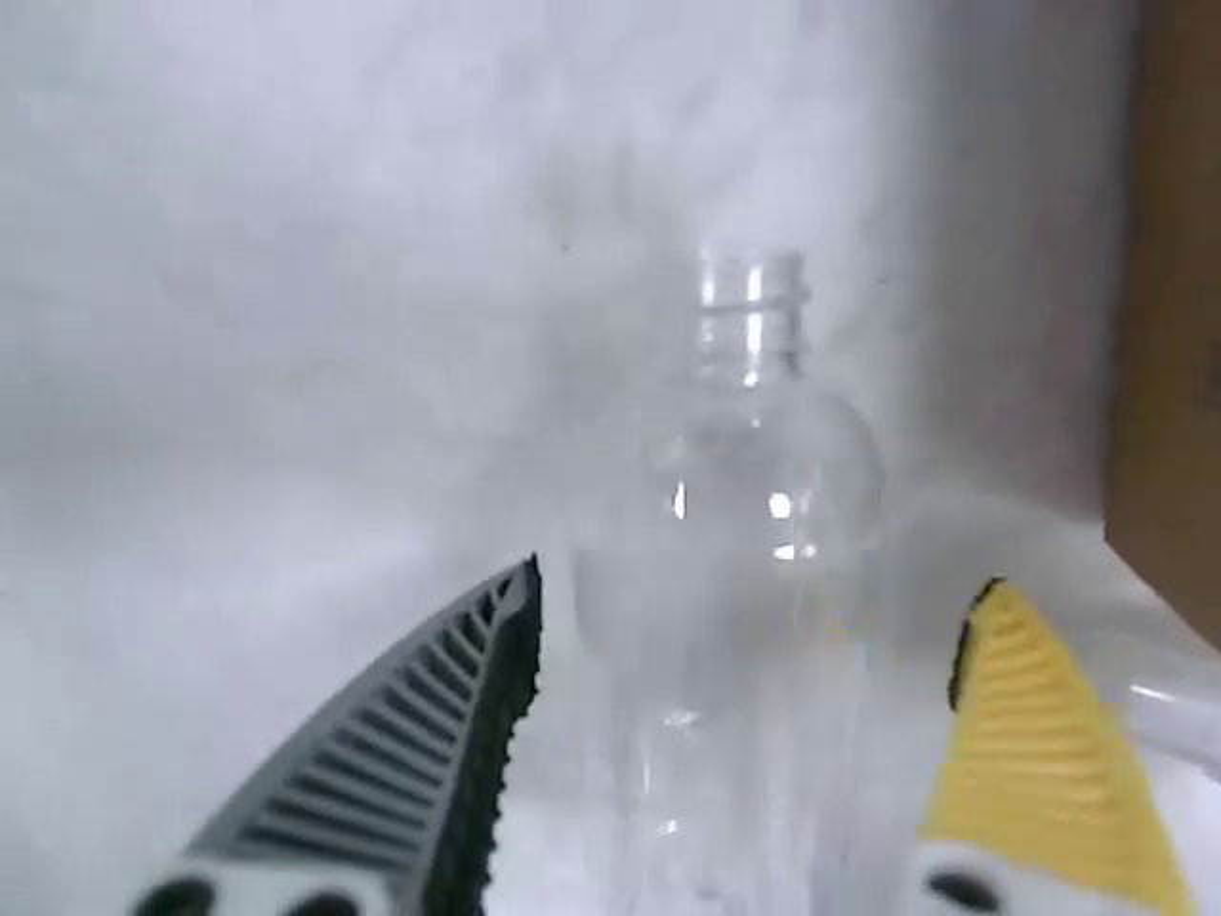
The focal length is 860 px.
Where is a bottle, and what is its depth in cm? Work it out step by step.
Position in the image: (718, 582)
Opposite edges: (575, 569), (859, 601)
Size in the image = √((859 − 575)² + (601 − 569)²) = 286 px
True size ≈ 4.6 cm
Depth = focal length × true size ÷ size in the image = 860 × 4.6 ÷ 286 = 13.8 cm
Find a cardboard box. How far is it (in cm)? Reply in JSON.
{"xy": [1164, 487], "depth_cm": 11.5}
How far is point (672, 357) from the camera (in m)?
0.13
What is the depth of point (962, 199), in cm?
12.3
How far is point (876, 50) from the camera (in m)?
0.12
